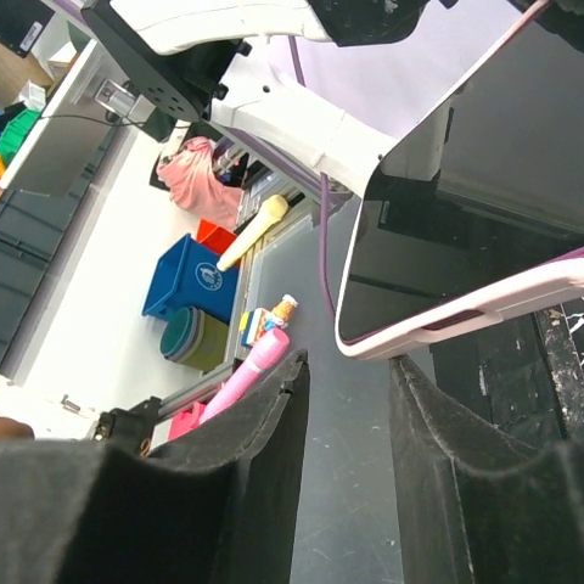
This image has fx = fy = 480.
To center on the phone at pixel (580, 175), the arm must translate right.
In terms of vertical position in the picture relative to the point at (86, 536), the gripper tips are further up.
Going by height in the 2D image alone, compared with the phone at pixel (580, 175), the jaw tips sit lower.
